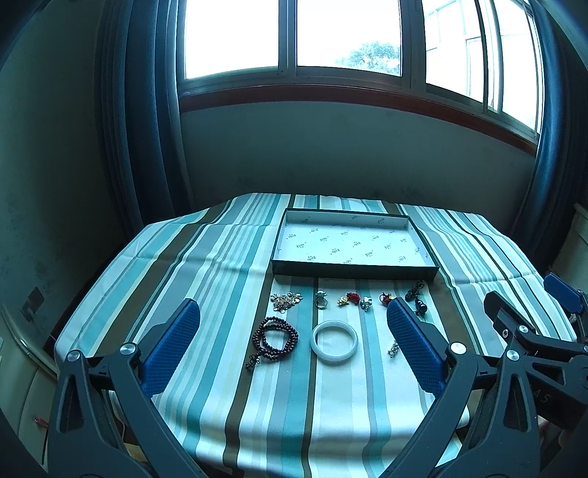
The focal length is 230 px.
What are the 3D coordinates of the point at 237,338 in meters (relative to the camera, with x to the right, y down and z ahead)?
(-0.083, 0.150, 0.304)

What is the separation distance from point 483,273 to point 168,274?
713mm

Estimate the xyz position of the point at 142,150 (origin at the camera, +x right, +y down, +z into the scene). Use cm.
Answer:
(-58.8, -33.9, 68.5)

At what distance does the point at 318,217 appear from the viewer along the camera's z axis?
0.575 metres

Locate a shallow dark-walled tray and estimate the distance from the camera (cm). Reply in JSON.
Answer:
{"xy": [355, 270], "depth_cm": 39.7}

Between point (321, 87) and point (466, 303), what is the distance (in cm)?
86.2

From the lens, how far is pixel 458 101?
77.3 centimetres

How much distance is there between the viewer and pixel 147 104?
0.607 meters

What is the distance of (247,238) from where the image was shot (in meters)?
0.525

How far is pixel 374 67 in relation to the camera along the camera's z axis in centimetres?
78.6

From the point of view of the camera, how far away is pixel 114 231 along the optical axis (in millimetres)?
835

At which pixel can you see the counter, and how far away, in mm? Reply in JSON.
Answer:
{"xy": [221, 265], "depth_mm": 440}

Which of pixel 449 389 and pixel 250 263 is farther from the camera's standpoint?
pixel 250 263

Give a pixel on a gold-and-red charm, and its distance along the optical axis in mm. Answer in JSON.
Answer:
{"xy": [351, 297], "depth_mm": 365}

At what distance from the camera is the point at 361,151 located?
87.8 cm

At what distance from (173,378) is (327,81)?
3.447 ft

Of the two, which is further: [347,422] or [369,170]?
[369,170]

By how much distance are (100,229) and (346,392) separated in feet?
3.647

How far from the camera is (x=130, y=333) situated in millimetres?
283

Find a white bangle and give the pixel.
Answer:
(333, 342)

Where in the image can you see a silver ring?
[321,299]

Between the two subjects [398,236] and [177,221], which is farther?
[177,221]
